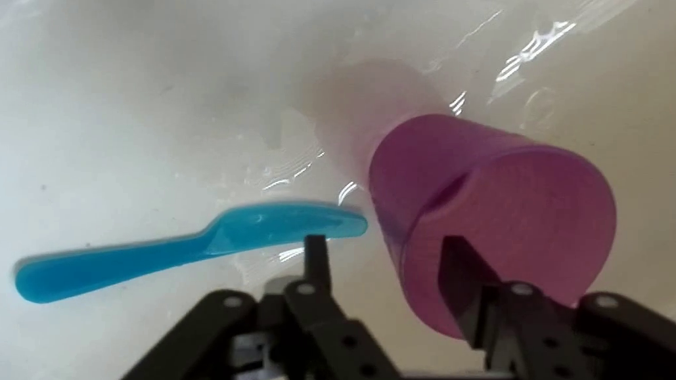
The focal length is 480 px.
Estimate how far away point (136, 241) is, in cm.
23.7
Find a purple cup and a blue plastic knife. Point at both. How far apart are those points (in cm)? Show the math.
Purple cup: at (496, 201), depth ≈ 22.3 cm
Blue plastic knife: at (186, 247), depth ≈ 23.9 cm
Gap in the image plane ≈ 14.9 cm
Depth gap = 23.9 - 22.3 = 1.6 cm
Distance = sqrt(gap in the image plane^2 + depth gap^2) = sqrt(14.9^2 + 1.6^2) = 15.0 cm
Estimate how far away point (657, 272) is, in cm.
29.1
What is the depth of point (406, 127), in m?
0.221
